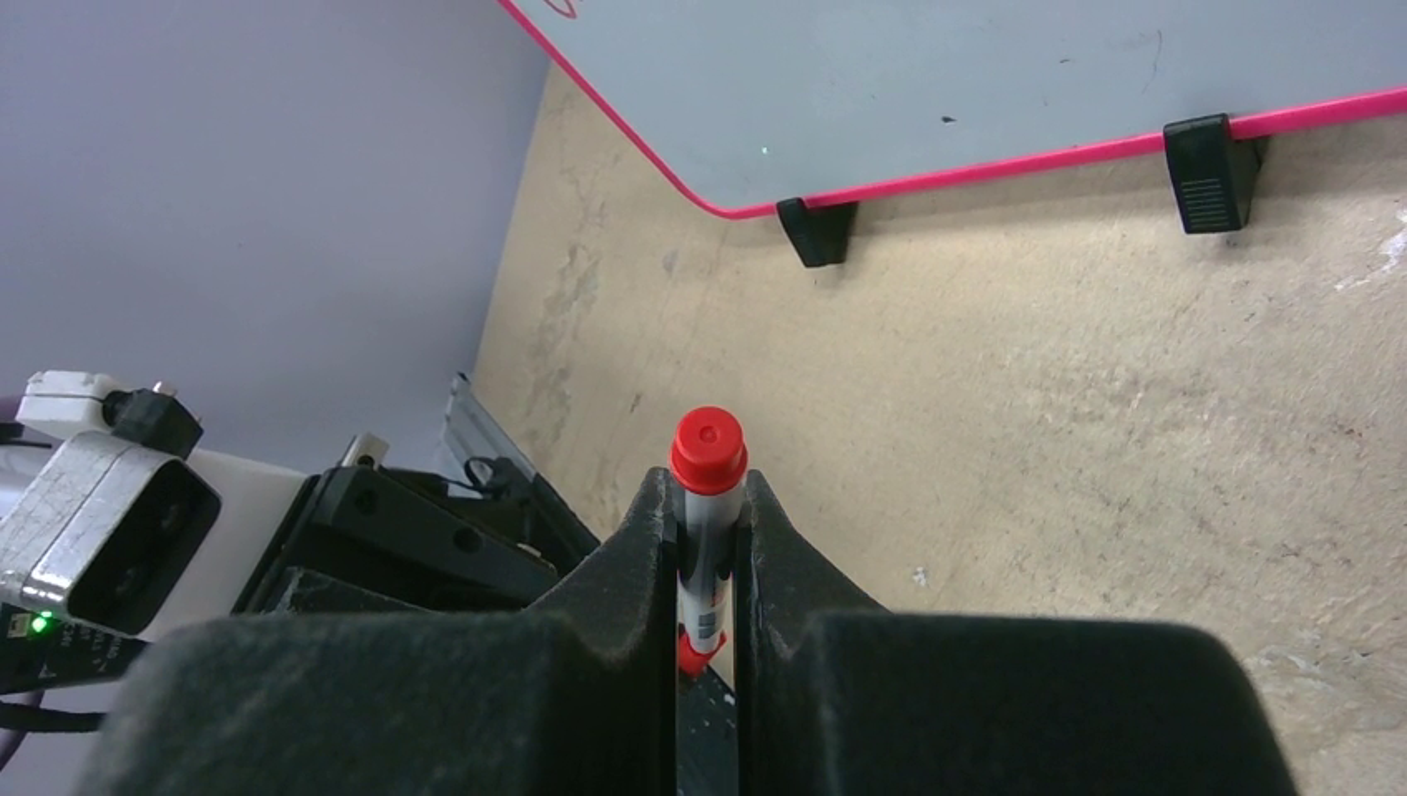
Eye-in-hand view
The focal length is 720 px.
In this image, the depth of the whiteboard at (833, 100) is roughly 9.5 inches.
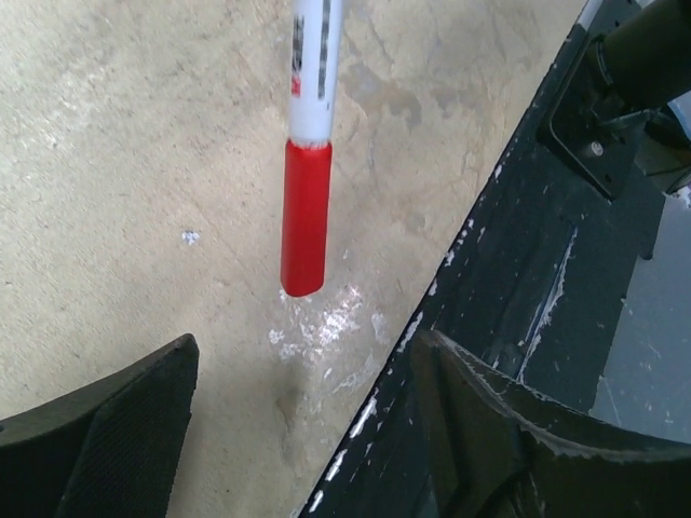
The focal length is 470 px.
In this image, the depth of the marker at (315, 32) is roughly 3.5 inches.
